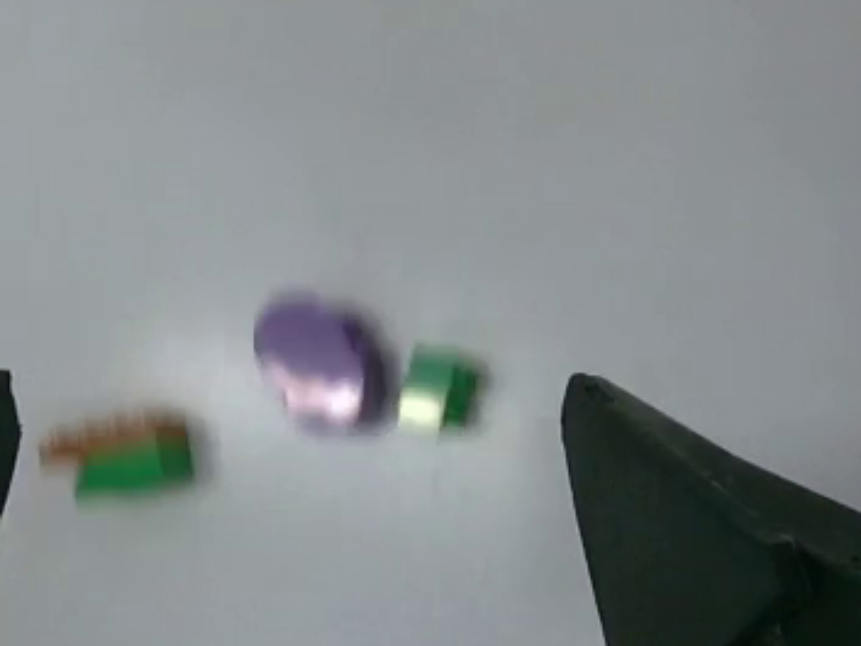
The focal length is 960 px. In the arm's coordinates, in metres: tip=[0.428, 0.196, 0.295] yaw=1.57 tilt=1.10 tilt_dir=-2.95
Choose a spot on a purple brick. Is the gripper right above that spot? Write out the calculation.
Purple brick: pixel (323, 364)
Going straight down, the gripper lands at: (547, 439)
Offset right in the image ≈ -0.087 m
Offset up in the image ≈ 0.032 m
Image right, in the arm's axes = (cos(yaw), sin(yaw)) = (cos(1.57), sin(1.57)) = (0.001, 1.000)
Image up, in the arm's axes = (-sin(yaw), cos(yaw)) = (-1.000, 0.001)
Move = offset right · image right + offset up · image up = -0.087 · (0.001, 1.000) + 0.032 · (-1.000, 0.001) = (-0.032, -0.087) m
Goal = tip + move = (0.428, 0.196) + (-0.032, -0.087) = (0.396, 0.109) m
Length of the move = √((-0.032)² + (-0.087)²) = 0.093 m
Lined up (within 0.02 m)? 0.093 ≥ 0.02, so no
